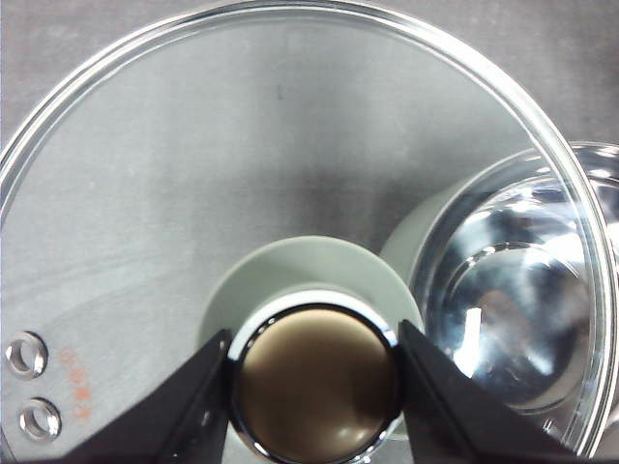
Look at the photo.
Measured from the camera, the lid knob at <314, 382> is 4.0 in away.
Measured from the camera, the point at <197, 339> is 4.9 in away.
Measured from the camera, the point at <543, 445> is 2.7 in away.
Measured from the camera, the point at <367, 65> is 17.1 in away.
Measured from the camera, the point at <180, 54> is 16.9 in away.
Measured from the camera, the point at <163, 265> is 15.6 in away.
